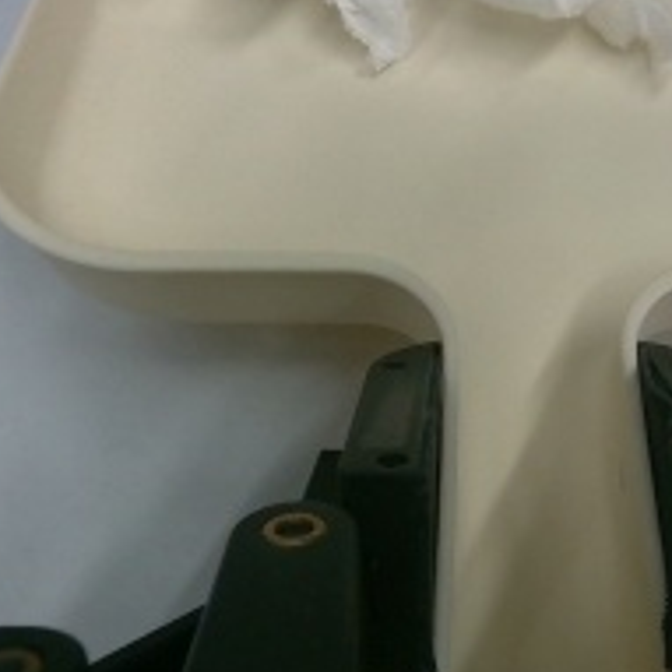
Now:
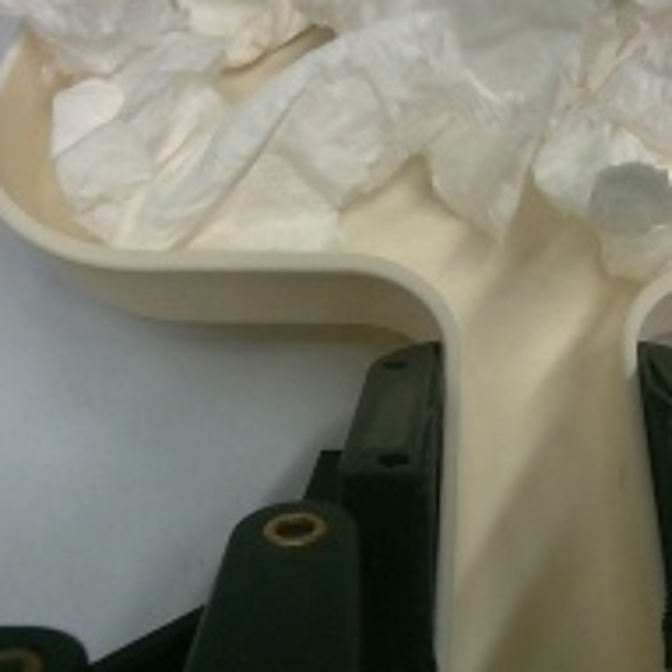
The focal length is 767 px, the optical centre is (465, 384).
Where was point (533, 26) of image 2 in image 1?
out of view
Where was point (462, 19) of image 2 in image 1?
out of view
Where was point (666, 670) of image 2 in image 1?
on the gripper
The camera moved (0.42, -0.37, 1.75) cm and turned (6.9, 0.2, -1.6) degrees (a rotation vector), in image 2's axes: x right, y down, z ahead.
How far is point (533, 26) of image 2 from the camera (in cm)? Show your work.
In image 1: out of view, so can't triangulate
Estimated depth ≈ 13.6 cm
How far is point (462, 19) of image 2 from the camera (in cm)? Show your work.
In image 1: out of view, so can't triangulate
Estimated depth ≈ 13.6 cm
